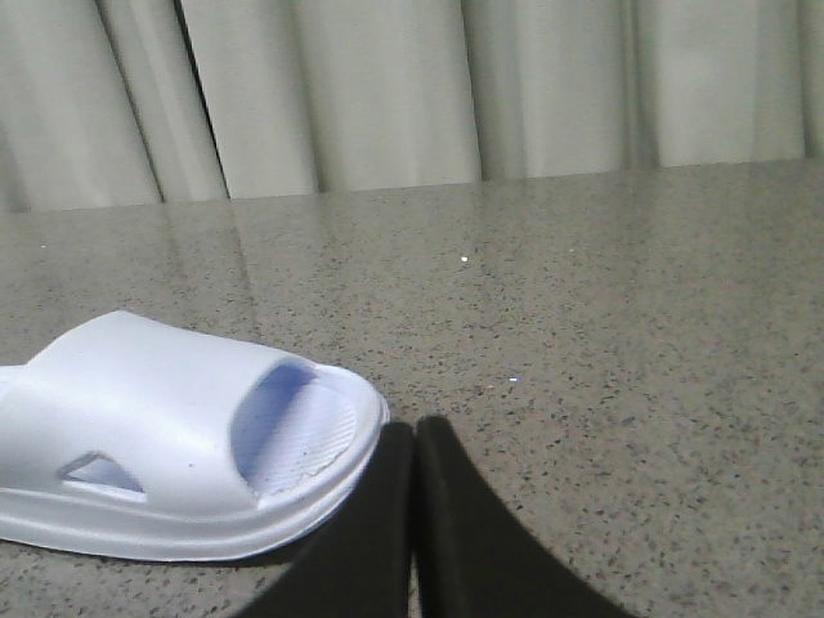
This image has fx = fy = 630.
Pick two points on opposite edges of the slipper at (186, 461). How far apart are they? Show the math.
Actual size ≈ 9.0 cm
Edges: (174, 560), (202, 333)
Size in the image = sqrt((202 - 174)^2 + (560 - 333)^2) = 229 px
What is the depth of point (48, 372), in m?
0.22
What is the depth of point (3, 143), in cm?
67.3
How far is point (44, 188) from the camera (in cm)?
68.9
